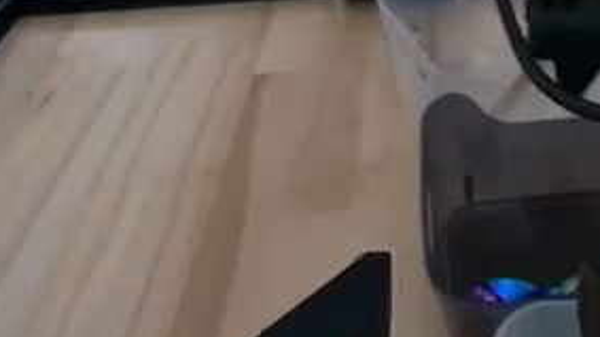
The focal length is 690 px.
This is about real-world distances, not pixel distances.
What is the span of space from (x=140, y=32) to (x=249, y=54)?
11.6 cm

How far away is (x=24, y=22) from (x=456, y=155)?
1.582 feet

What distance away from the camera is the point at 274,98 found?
53.9cm

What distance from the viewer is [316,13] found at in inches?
24.35

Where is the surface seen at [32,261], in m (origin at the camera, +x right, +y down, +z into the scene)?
(-0.160, 0.058, 0.460)

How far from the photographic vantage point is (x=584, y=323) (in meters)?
0.099

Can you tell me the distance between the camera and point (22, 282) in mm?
450

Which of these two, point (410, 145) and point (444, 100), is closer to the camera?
point (444, 100)

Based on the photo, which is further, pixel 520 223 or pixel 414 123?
pixel 414 123

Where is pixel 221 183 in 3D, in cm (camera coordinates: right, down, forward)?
(-5.0, 1.0, 48.0)

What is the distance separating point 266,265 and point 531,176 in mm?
167

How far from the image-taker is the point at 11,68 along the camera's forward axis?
2.103 ft

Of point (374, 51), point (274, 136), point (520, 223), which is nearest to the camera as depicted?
point (520, 223)

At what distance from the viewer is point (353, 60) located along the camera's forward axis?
0.555 m

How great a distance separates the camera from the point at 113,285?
17.02 inches

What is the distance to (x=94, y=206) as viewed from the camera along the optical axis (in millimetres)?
488

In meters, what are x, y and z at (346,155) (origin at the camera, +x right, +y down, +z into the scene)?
(0.034, -0.009, 0.475)

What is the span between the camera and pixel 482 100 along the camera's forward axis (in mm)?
488

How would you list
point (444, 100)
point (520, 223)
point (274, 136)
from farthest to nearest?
point (274, 136) > point (520, 223) > point (444, 100)

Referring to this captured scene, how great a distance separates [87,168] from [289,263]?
18.5 cm

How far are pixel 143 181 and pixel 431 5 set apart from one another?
28.1cm

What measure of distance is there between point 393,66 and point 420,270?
205 millimetres

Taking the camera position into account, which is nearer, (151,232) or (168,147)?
(151,232)
